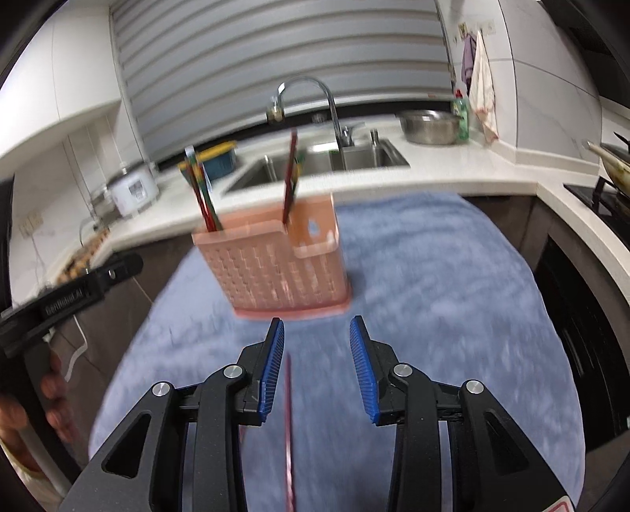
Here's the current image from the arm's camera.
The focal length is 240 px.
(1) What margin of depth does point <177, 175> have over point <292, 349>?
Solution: About 842 millimeters.
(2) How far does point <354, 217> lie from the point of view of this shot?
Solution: About 516 millimeters.
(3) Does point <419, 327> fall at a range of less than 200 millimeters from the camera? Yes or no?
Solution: No.
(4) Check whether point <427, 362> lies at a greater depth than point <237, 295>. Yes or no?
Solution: No.
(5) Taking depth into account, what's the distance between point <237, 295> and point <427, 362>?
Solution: About 268 millimeters.
